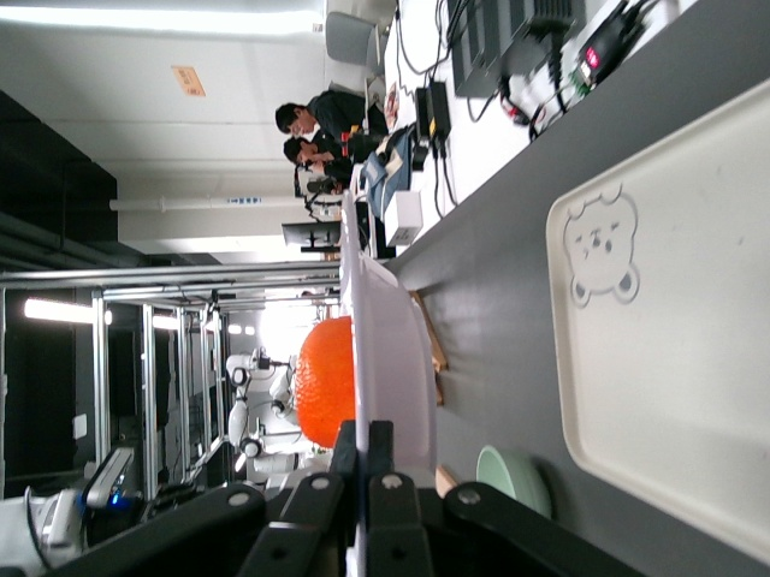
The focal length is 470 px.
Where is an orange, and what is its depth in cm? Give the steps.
Location: (325, 393)
Edges: (324, 320), (324, 446)
Span in the image = 446 - 320 = 126 px
True span ≈ 5.8 cm
Depth = focal length × true span / span in the image = 470 × 5.8 / 126 = 21.6 cm
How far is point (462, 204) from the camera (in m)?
0.814
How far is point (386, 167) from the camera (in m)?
1.260
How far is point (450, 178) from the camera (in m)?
0.897
